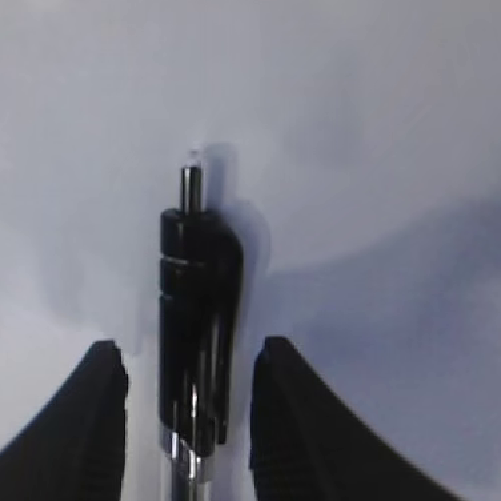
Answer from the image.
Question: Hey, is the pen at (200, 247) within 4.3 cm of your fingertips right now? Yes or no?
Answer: yes

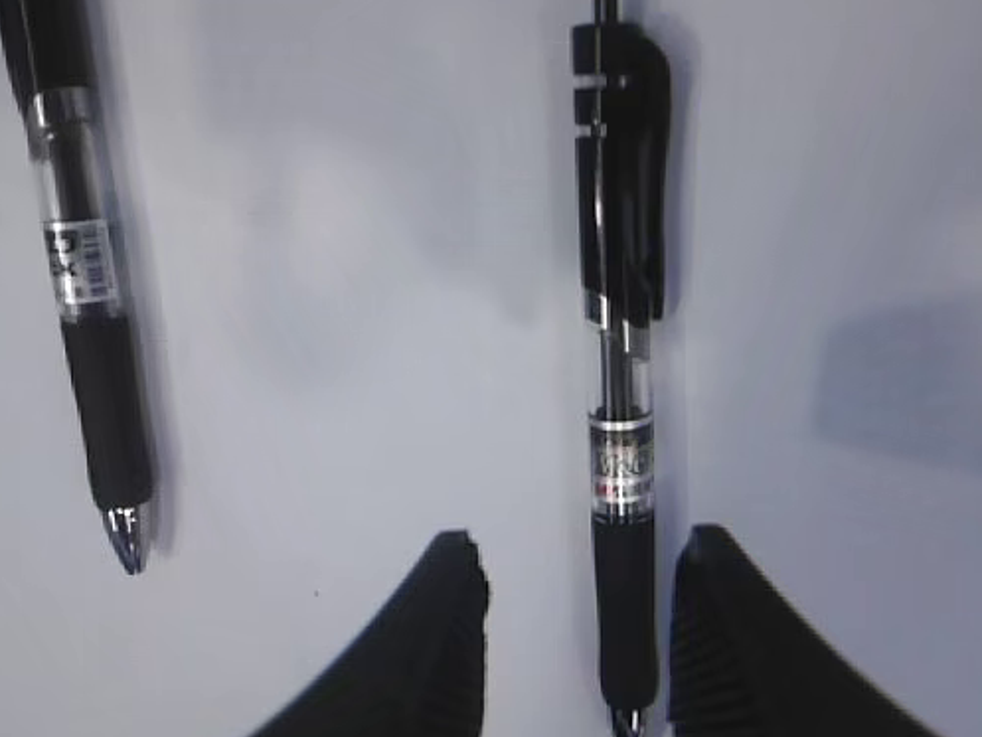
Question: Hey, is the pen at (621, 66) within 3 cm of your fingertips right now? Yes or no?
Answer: no

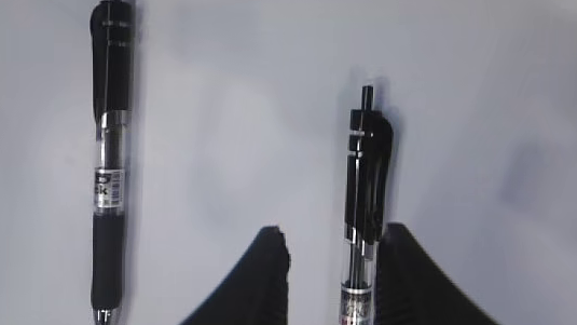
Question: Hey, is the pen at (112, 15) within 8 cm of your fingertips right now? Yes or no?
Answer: no

